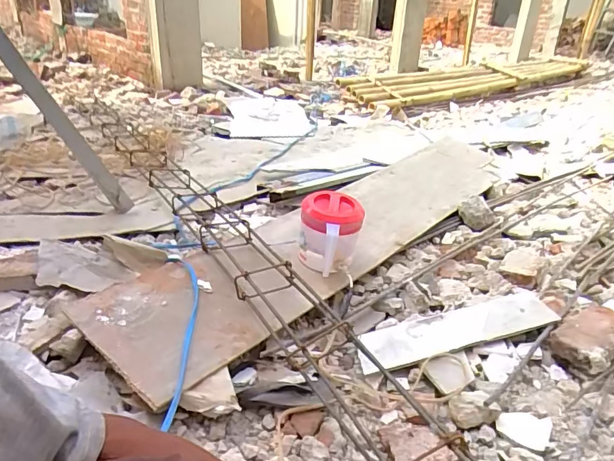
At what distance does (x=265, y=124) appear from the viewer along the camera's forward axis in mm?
2218

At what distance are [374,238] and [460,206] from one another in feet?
1.022

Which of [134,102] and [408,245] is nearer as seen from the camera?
[408,245]

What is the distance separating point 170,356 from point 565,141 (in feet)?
7.474

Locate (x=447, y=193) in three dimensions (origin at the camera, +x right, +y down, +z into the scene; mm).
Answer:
(430, -112, 1379)

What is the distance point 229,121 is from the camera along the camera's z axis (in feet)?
7.292

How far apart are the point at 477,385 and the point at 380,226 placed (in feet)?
1.781

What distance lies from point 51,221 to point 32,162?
401 mm

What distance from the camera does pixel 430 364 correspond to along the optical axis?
83.7cm

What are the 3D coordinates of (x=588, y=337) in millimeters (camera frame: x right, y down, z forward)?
(534, 202, 845)

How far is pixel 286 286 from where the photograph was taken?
3.001 ft

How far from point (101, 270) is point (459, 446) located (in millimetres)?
776

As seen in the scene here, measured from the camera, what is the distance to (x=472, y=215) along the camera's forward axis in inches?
51.15

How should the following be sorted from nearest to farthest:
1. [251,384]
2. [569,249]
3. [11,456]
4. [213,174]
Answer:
[11,456] → [251,384] → [569,249] → [213,174]

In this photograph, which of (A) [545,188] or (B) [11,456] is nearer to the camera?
(B) [11,456]

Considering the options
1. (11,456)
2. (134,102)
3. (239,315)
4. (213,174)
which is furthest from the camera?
(134,102)

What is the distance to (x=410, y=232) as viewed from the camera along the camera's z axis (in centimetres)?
118.9

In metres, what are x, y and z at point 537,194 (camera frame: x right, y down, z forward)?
(0.826, -0.130, 1.602)

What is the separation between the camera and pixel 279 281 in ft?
3.012

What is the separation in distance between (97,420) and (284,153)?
1.460m

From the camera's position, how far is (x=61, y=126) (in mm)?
1072

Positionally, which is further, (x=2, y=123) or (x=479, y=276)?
(x=2, y=123)

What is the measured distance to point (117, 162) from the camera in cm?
157.7
